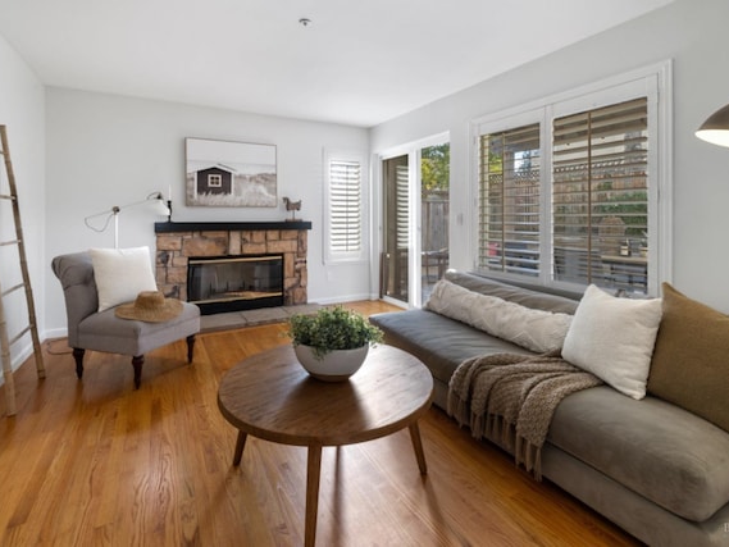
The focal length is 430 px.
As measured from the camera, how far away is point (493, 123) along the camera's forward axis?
3778 mm

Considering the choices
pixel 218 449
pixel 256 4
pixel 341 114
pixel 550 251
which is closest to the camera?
pixel 218 449

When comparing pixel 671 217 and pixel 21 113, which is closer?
pixel 671 217

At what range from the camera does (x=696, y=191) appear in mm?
2470

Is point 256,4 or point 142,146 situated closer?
point 256,4

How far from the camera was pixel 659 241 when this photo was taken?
2650mm

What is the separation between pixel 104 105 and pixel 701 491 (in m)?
5.31

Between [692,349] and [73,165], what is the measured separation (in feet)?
16.7

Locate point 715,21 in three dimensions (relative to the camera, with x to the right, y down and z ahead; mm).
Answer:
(1914, -1377, 2351)

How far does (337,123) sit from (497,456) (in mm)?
4643

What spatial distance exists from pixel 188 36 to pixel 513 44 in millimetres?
2326

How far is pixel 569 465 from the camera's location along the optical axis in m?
1.76

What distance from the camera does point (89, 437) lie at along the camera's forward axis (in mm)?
2261

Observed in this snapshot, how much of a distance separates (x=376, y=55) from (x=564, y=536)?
128 inches

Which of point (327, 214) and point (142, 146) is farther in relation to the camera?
point (327, 214)

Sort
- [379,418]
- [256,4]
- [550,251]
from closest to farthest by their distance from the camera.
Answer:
[379,418], [256,4], [550,251]

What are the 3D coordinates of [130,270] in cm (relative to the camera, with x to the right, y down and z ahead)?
(-183, -2, 330)

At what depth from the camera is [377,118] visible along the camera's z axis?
5347 mm

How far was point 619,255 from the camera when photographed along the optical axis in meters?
2.87

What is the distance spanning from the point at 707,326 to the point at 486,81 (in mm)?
2867

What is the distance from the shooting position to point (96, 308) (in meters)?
3.15

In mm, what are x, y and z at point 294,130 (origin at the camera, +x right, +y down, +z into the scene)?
(-886, -1801, 5336)

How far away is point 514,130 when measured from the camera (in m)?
3.59
